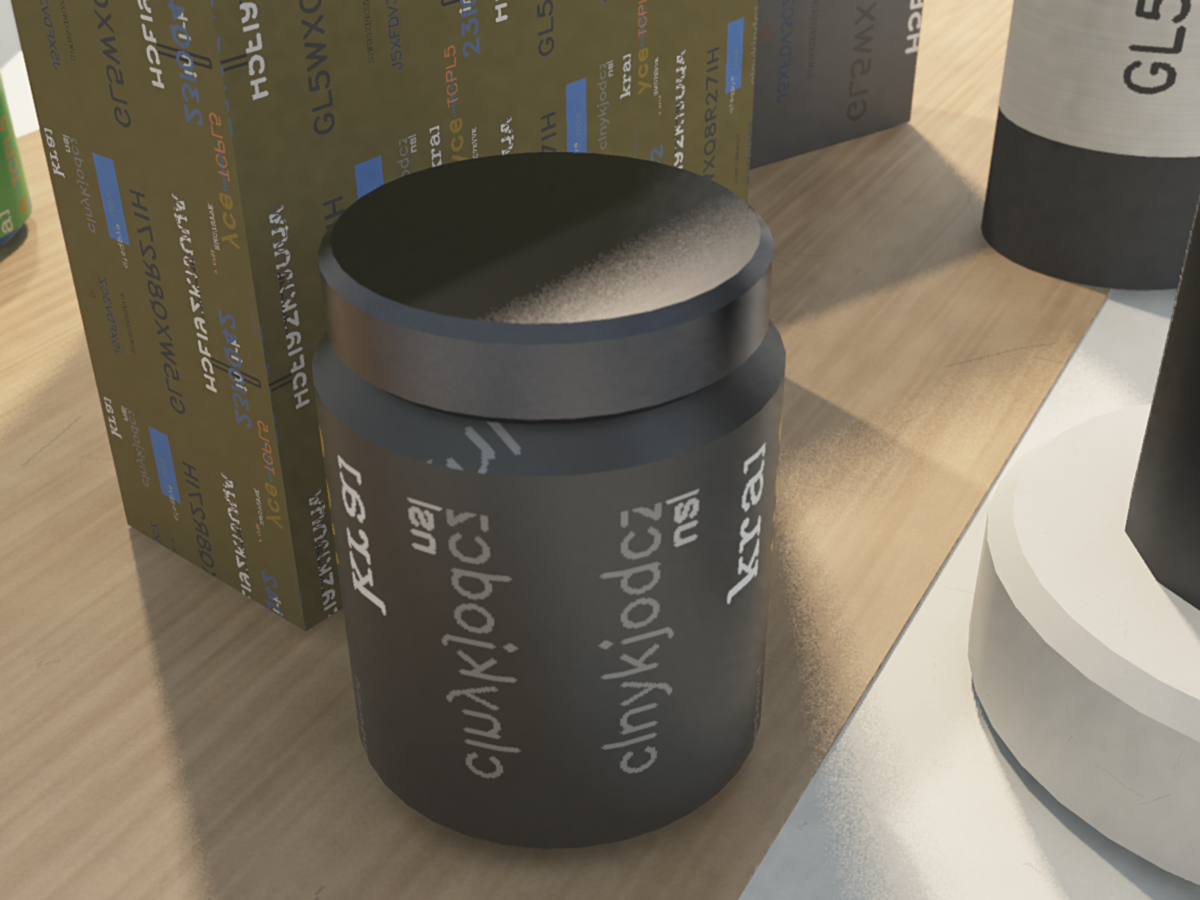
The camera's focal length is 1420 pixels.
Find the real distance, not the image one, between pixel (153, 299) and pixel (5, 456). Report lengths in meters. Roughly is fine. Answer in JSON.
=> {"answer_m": 0.10}
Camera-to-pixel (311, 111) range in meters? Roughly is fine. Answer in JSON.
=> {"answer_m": 0.24}
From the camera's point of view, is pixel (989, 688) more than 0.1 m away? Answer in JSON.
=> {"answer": true}
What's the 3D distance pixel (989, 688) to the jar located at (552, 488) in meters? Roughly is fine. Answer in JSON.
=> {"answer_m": 0.11}
